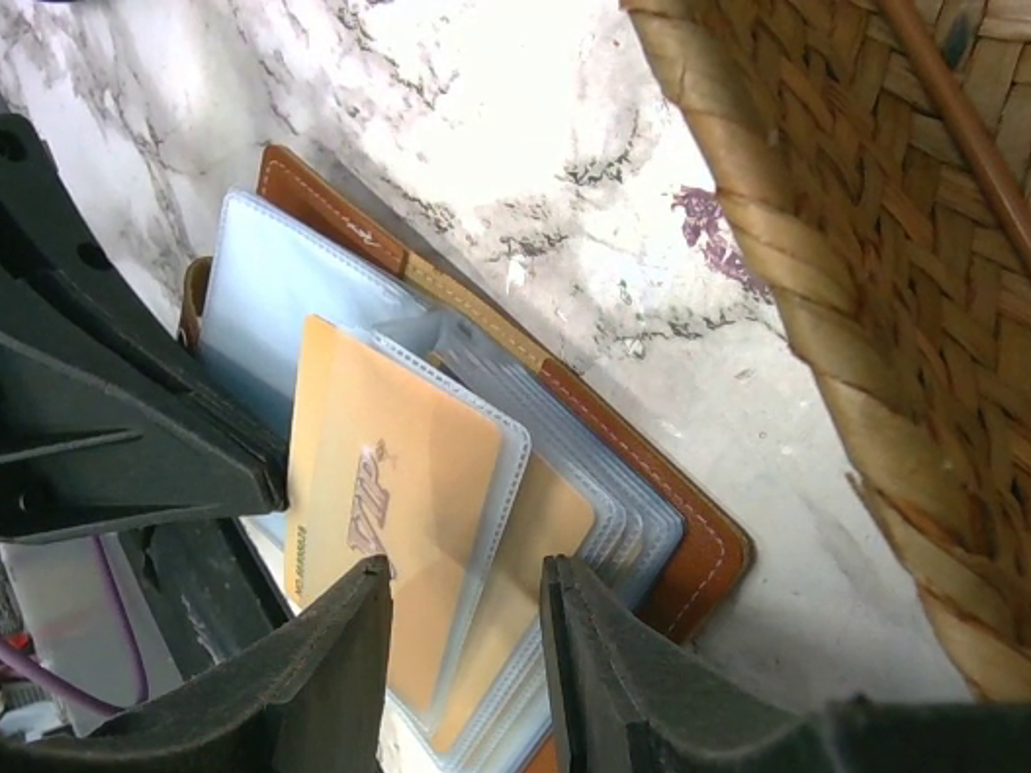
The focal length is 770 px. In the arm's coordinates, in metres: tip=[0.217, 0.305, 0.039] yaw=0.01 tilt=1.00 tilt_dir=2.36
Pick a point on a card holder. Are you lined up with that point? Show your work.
Card holder: at (711, 562)
Spot straight below the gripper: (510, 563)
Error right in the picture: about 0.038 m
Error up in the picture: about 0.007 m
Picture right, in the arm's axes = (cos(yaw), sin(yaw)) = (cos(0.01), sin(0.01)) = (1.000, 0.010)
Picture up, in the arm's axes = (-sin(yaw), cos(yaw)) = (-0.010, 1.000)
Move = error right * picture right + error up * picture up = 0.038 * (1.000, 0.010) + 0.007 * (-0.010, 1.000) = (0.038, 0.007) m
Goal = tip + move = (0.217, 0.305) + (0.038, 0.007) = (0.255, 0.312) m
Length of the move = sqrt(0.038^2 + 0.007^2) = 0.039 m
Lined up (within 0.02 m)? 0.039 >= 0.02, so no
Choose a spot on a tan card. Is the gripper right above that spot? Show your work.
Tan card: at (398, 484)
Spot straight below the gripper: (510, 563)
Error right in the picture: about -0.024 m
Error up in the picture: about 0.014 m
Picture right, in the arm's axes = (cos(yaw), sin(yaw)) = (cos(0.01), sin(0.01)) = (1.000, 0.010)
Picture up, in the arm's axes = (-sin(yaw), cos(yaw)) = (-0.010, 1.000)
Move = error right * picture right + error up * picture up = -0.024 * (1.000, 0.010) + 0.014 * (-0.010, 1.000) = (-0.024, 0.014) m
Goal = tip + move = (0.217, 0.305) + (-0.024, 0.014) = (0.193, 0.319) m
Length of the move = sqrt((-0.024)^2 + 0.014^2) = 0.028 m
Lined up (within 0.02 m)? 0.028 >= 0.02, so no
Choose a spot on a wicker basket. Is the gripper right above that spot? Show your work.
Wicker basket: at (957, 509)
Spot straight below the gripper: (510, 563)
Error right in the picture: about 0.092 m
Error up in the picture: about 0.038 m
Picture right, in the arm's axes = (cos(yaw), sin(yaw)) = (cos(0.01), sin(0.01)) = (1.000, 0.010)
Picture up, in the arm's axes = (-sin(yaw), cos(yaw)) = (-0.010, 1.000)
Move = error right * picture right + error up * picture up = 0.092 * (1.000, 0.010) + 0.038 * (-0.010, 1.000) = (0.092, 0.039) m
Goal = tip + move = (0.217, 0.305) + (0.092, 0.039) = (0.309, 0.344) m
Length of the move = sqrt(0.092^2 + 0.039^2) = 0.100 m
Lined up (within 0.02 m)? 0.100 >= 0.02, so no
